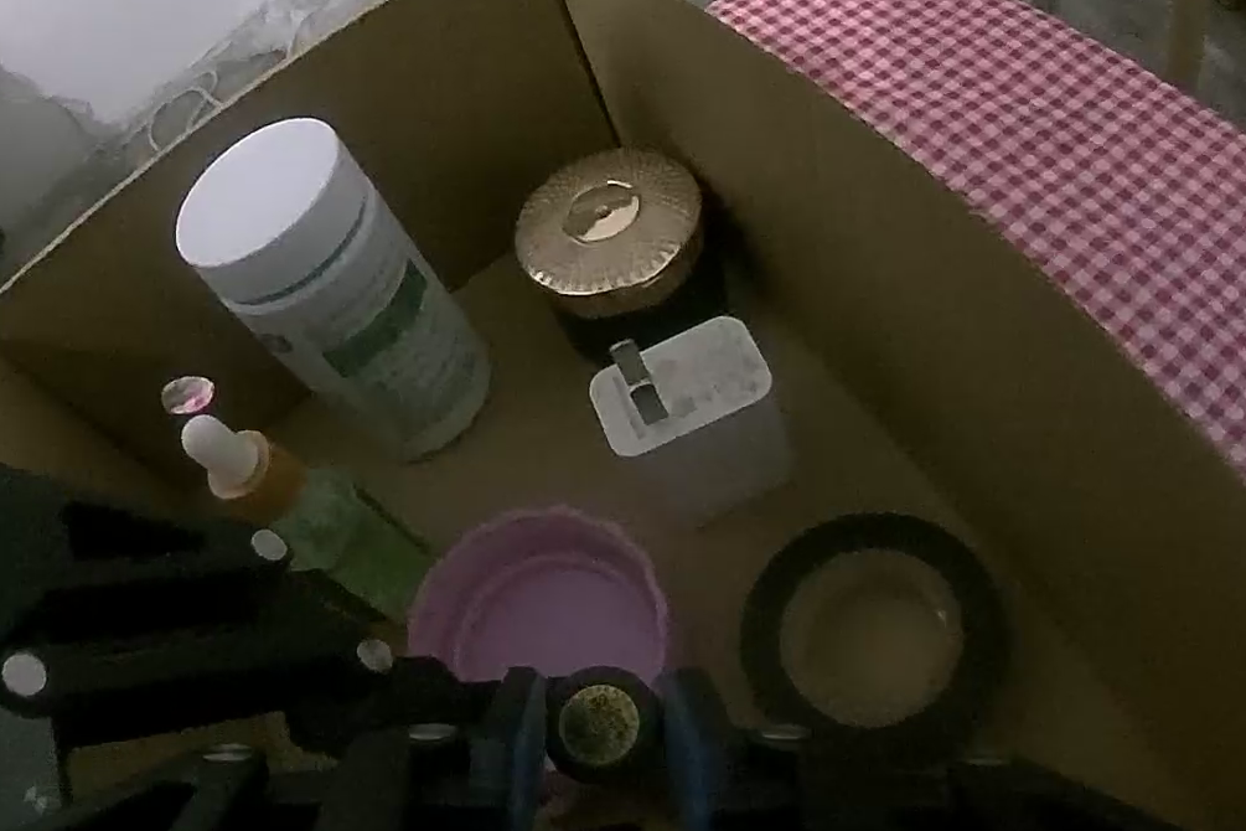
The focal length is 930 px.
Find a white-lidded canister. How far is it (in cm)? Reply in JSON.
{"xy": [329, 287], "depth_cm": 23.7}
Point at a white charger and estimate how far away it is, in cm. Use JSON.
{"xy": [688, 408], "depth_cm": 23.2}
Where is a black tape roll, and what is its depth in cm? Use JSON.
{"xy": [873, 633], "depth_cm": 23.3}
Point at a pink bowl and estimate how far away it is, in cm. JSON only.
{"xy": [537, 603], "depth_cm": 26.3}
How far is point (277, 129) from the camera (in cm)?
23.6
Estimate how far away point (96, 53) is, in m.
1.443
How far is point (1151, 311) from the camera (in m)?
0.257
